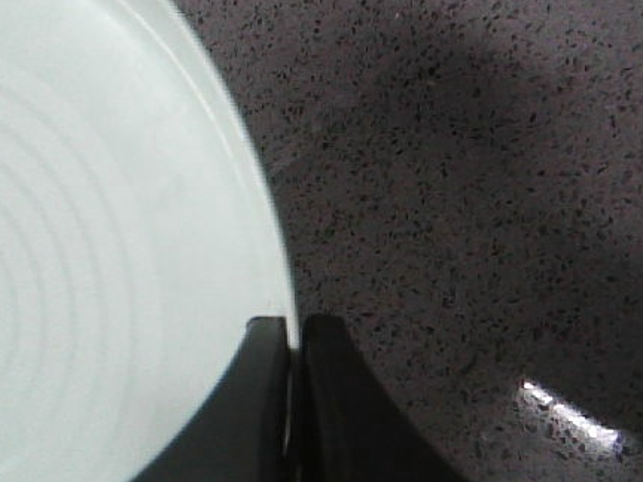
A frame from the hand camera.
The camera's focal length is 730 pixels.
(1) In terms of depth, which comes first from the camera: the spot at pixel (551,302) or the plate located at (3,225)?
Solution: the plate located at (3,225)
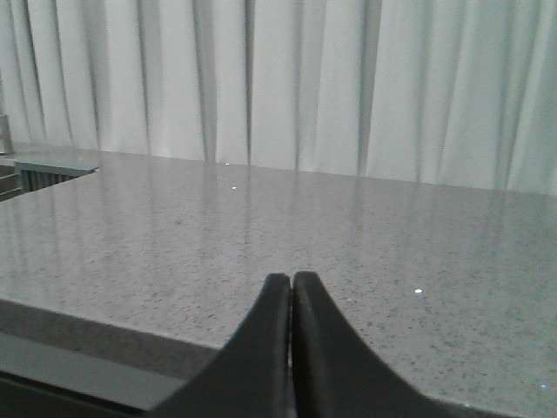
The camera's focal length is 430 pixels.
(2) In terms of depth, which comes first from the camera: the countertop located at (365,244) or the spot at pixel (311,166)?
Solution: the countertop located at (365,244)
